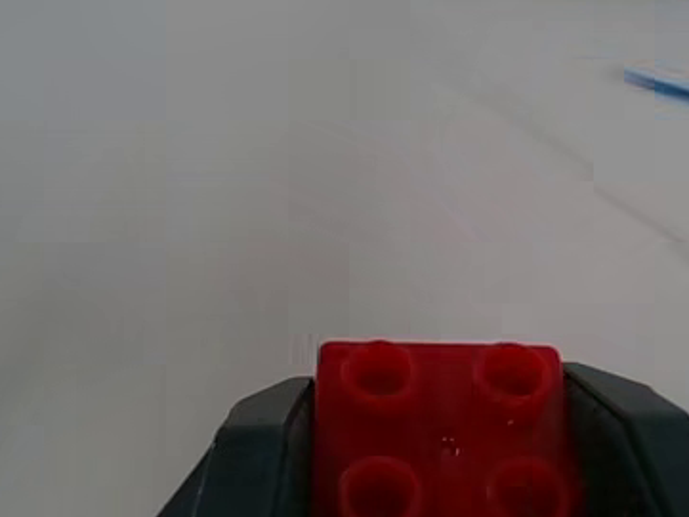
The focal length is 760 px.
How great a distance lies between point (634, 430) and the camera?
7.1 cm

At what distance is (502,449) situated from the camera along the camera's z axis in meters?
0.08

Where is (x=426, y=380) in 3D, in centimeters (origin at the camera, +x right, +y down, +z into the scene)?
(1.0, 1.5, 9.0)

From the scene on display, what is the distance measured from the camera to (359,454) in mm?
83

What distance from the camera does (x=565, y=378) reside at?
9.0cm

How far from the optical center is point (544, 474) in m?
0.08

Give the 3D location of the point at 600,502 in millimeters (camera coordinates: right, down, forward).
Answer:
(26, 25, 74)

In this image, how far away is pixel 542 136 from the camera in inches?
13.42

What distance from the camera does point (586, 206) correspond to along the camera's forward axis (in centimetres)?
30.3

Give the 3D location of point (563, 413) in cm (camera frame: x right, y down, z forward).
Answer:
(2.6, 1.8, 8.6)

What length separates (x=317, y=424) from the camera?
86mm

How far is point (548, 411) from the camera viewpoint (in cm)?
8.6
